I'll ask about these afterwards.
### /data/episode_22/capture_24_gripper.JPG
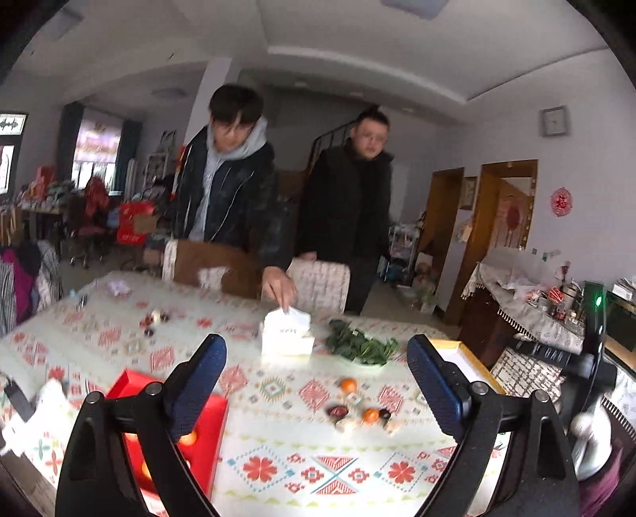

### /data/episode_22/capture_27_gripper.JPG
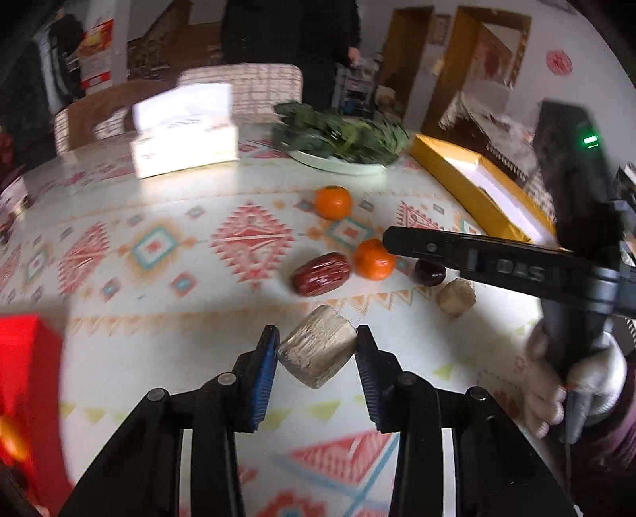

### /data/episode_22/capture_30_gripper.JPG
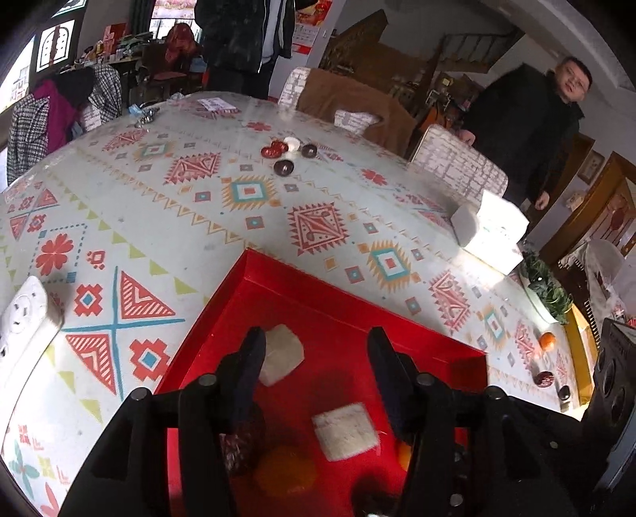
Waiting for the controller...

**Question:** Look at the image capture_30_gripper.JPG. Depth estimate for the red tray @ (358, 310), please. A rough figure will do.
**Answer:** 0.2 metres

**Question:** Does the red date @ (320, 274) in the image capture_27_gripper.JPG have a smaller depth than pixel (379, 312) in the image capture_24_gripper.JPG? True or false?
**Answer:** true

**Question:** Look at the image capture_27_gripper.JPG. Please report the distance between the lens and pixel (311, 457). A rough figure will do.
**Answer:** 0.1 metres

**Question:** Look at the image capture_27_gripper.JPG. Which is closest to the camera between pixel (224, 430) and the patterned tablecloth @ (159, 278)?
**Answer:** pixel (224, 430)

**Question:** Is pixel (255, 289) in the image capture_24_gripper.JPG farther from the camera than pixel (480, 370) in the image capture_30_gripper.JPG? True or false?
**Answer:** true

